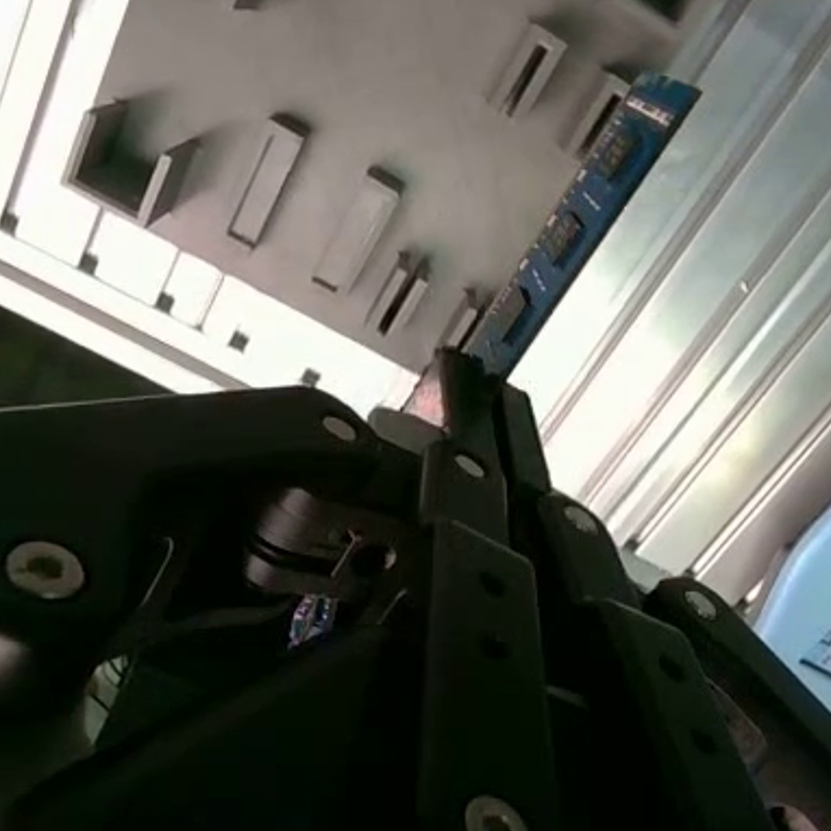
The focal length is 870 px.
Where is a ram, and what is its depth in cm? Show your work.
Pixel: (594, 196)
Opposite edges: (482, 362), (674, 80)
Apparent span = √((674 - 482)² + (362 - 80)²) = 341 px
Physical span ≈ 6.5 cm
Depth = focal length × physical span / apparent span = 870 × 6.5 / 341 = 16.6 cm
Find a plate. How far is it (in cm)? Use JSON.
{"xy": [370, 75], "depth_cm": 36.0}
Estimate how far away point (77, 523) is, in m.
0.080
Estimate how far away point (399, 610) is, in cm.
9.8
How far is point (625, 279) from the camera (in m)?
0.406
